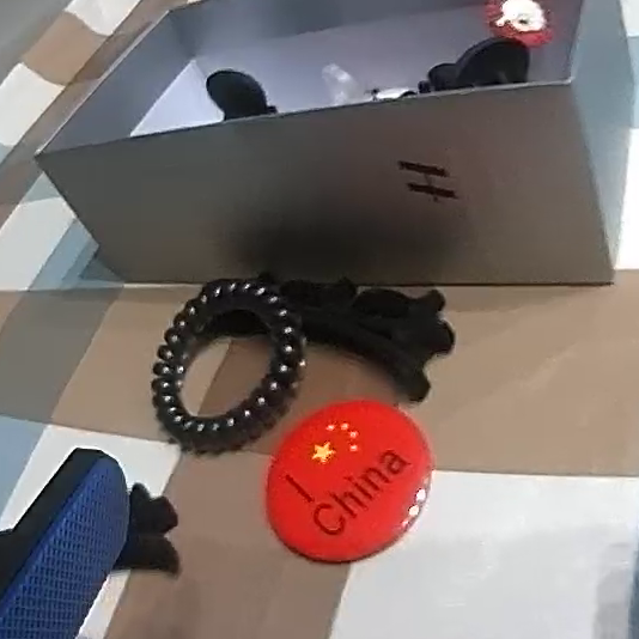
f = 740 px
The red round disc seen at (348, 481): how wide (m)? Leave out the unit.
0.043
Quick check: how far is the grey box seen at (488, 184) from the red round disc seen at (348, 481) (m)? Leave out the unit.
0.080
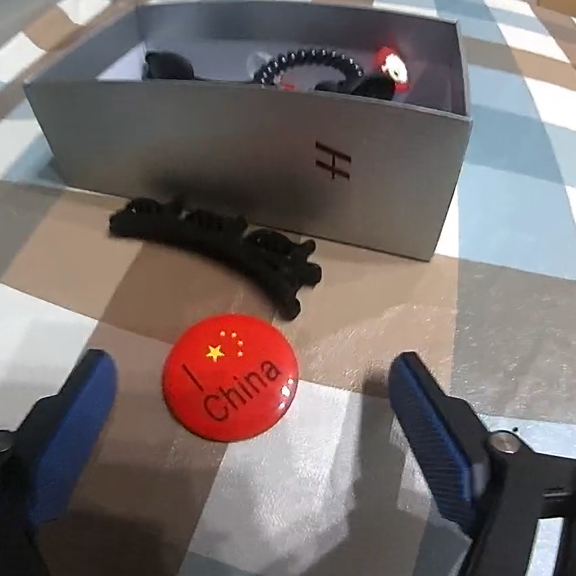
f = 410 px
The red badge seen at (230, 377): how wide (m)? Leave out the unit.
0.043
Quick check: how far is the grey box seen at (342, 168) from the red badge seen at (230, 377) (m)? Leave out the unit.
0.076
